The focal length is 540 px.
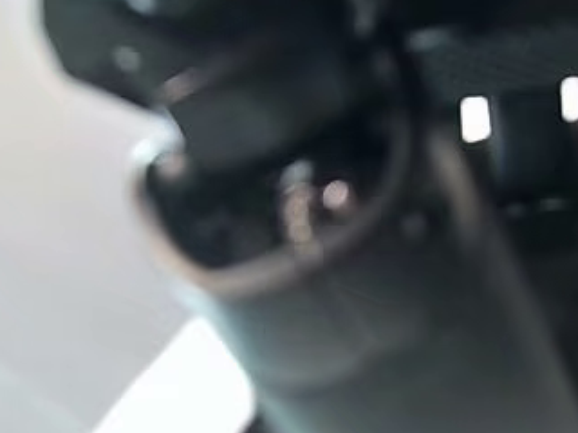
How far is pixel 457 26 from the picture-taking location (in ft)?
0.200

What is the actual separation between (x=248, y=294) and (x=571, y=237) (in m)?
0.069

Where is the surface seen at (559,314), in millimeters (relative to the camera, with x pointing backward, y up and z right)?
(-86, -17, 45)

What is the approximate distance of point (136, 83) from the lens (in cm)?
6.0

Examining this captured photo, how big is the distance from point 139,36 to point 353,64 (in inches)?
0.82

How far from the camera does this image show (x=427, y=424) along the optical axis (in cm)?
6.1

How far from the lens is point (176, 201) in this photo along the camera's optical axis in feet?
0.197

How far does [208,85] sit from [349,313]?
27 mm

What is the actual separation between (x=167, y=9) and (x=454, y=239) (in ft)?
0.119

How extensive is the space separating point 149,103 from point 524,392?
53mm

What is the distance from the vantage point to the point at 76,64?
2.35 inches

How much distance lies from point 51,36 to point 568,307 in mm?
82

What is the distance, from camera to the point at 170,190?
6.0 cm

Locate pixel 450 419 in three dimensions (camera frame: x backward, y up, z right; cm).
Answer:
(-6.0, -2.3, 1.8)

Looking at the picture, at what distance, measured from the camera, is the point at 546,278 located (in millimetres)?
90

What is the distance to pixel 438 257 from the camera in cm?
5.4

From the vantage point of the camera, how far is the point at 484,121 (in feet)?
0.376

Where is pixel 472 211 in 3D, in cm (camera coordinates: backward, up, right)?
(-5.5, 0.0, 1.9)
